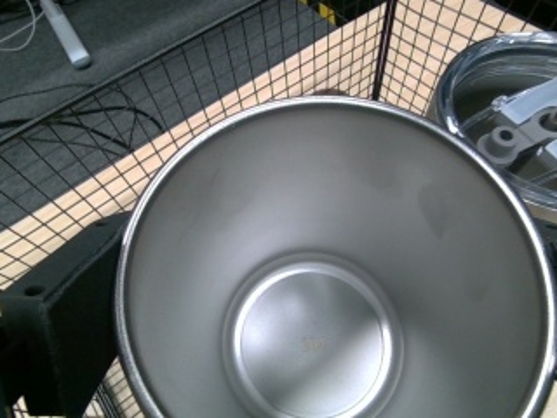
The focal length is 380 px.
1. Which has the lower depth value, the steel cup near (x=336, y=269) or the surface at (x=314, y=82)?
The steel cup near (x=336, y=269) sits closer.
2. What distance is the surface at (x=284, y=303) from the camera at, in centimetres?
11.6 centimetres from the camera.
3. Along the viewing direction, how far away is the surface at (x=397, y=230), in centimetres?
Looks like 10.2 centimetres.
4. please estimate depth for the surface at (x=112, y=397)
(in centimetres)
The camera is 26.0 centimetres from the surface at (x=112, y=397).
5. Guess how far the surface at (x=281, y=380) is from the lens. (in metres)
Close to 0.105 metres.
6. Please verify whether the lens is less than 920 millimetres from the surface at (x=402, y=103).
yes
